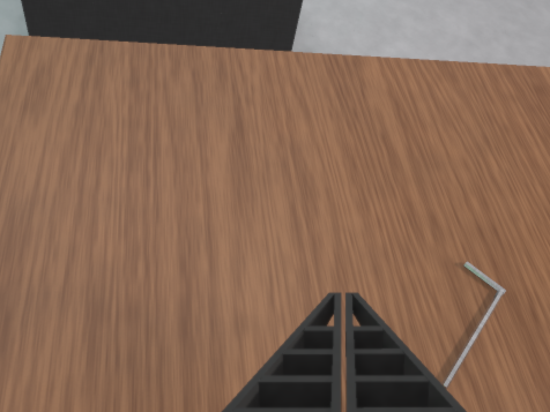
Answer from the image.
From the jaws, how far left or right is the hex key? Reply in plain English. 8.2 centimeters right, approximately.
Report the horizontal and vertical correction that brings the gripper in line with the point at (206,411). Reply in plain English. 6.7 centimeters left and 11.9 centimeters down should do it.
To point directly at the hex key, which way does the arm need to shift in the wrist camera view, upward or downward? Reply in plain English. Shift down, then it points at the hex key.
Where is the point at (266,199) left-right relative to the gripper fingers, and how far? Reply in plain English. Maybe 5.0 centimeters left.
